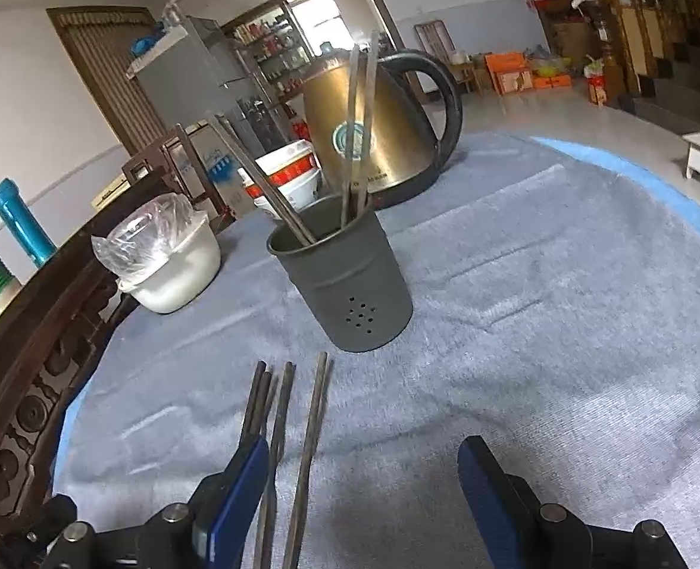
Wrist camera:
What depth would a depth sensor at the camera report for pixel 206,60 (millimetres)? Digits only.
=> 2272
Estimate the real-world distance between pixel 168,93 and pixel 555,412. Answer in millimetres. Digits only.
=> 3166
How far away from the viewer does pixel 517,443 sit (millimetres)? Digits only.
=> 168
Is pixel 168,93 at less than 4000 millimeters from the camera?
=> Yes.
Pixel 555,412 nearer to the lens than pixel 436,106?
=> Yes.
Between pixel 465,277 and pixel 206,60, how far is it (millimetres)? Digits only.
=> 2892
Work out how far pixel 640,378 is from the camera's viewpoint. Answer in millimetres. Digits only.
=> 159
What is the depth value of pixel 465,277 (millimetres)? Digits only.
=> 298
